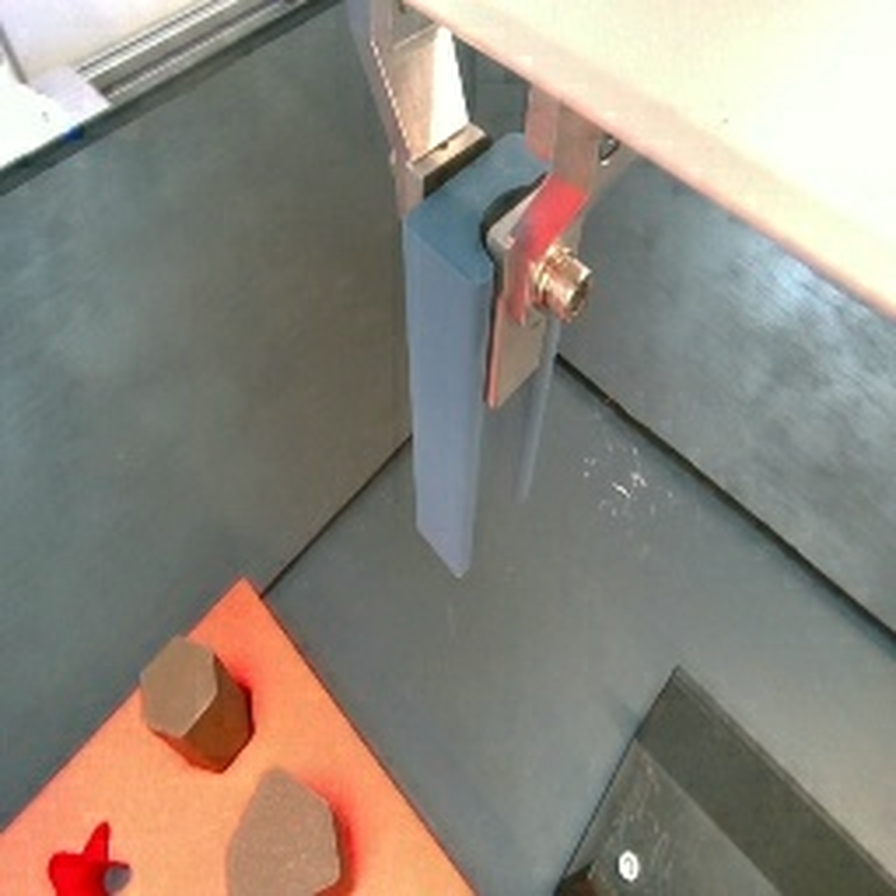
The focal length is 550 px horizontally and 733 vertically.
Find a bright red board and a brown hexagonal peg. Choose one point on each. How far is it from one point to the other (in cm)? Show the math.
Bright red board: pixel (173, 824), depth ≈ 24.9 cm
Brown hexagonal peg: pixel (190, 701), depth ≈ 22.3 cm
Gap across the image ≈ 5.5 cm
Depth gap = 24.9 − 22.3 = 2.6 cm
Total distance = √(gap across the image² + depth gap²) = √(5.5² + 2.6²) = 6.1 cm
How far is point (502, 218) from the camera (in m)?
0.123
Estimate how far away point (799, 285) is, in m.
0.353
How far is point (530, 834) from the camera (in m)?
0.293
